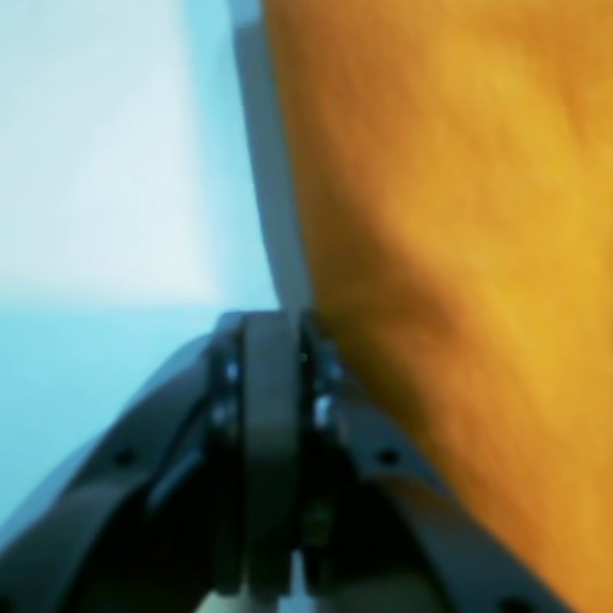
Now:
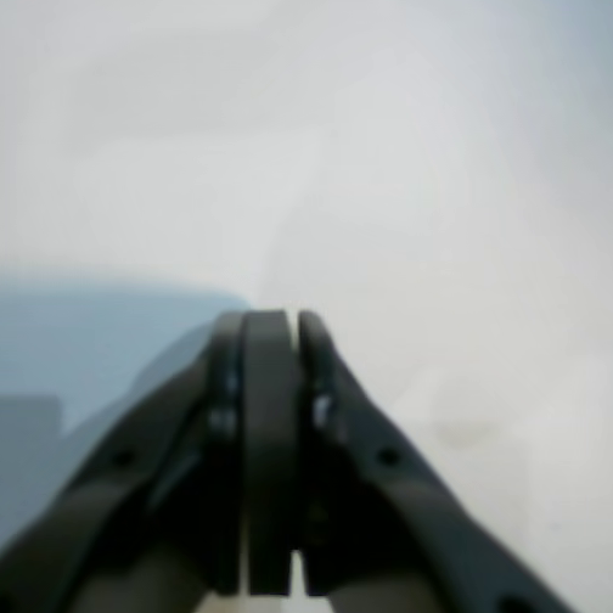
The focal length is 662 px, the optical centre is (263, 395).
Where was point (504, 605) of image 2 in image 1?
on the gripper
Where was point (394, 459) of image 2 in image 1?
on the gripper
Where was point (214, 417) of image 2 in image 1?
on the gripper
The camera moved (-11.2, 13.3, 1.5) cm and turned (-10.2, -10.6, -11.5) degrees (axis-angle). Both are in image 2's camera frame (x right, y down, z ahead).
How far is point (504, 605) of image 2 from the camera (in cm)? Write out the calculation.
Match in image 1: it moves with the camera, so can't triangulate
Estimated depth ≈ 6.5 cm
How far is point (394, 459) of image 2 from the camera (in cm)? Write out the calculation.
Match in image 1: it moves with the camera, so can't triangulate
Estimated depth ≈ 8.8 cm
